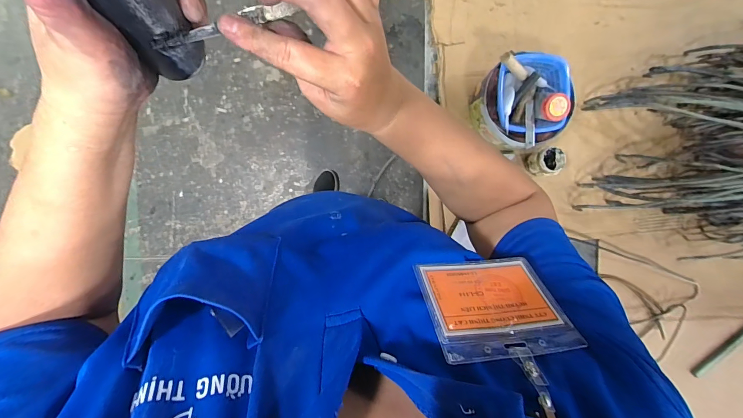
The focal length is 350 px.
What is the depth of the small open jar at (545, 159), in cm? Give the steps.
Edge pixels: (525, 168), (566, 156)
Real size ≈ 9.1 cm
Apparent size = sqrt((566 - 525)^2 + (168 - 156)^2) = 43 px
Distance = focal length * real size / apparent size = 350 * 9.1 / 43 = 74.1 cm
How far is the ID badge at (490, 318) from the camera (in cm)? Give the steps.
Edge pixels: (416, 266), (586, 345)
Real size ≈ 13.9 cm
Apparent size = sqrt((586 - 416)^2 + (345 - 266)^2) = 187 px
Distance = focal length * real size / apparent size = 350 * 13.9 / 187 = 26.0 cm
